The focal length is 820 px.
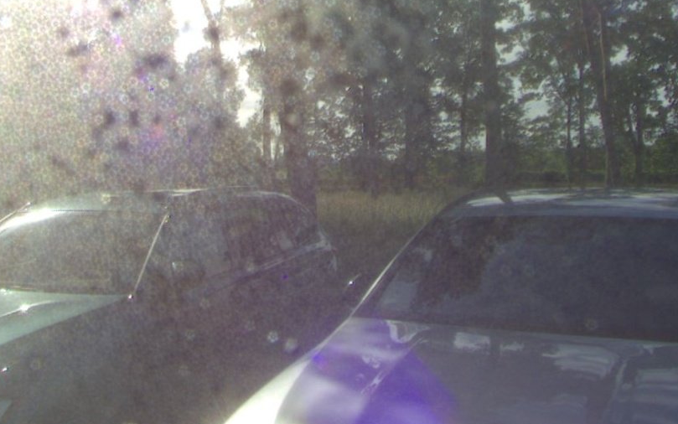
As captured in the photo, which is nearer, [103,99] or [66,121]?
[66,121]

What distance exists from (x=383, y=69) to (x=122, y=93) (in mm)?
26166

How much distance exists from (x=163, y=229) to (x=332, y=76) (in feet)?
29.1

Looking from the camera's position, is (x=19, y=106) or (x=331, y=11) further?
(x=19, y=106)

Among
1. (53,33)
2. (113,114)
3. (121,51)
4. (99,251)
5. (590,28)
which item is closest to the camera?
(99,251)

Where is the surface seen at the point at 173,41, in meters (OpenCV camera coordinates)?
(-4.92, -4.83, 23.74)

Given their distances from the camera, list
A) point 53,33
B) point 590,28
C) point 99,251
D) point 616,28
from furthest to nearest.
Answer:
point 616,28, point 590,28, point 53,33, point 99,251

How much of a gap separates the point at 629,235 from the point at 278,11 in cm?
639

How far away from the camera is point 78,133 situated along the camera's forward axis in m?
26.4

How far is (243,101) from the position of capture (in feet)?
31.8

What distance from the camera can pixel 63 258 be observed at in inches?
218

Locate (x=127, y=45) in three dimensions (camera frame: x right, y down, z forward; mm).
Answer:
(-5941, -4477, 22380)

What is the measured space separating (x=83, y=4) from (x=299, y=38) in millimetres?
2607

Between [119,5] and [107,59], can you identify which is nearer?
[119,5]

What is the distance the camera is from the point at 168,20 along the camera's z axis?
75.8 feet

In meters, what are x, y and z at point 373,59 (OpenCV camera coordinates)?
(2.07, -9.58, 54.38)

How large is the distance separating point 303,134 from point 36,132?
1480 cm

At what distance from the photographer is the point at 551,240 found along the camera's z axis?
3560 millimetres

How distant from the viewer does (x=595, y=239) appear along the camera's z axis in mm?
3529

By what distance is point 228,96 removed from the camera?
958cm

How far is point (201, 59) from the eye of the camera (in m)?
9.22

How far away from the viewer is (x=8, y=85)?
934 inches

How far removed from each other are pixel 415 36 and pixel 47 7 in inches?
228
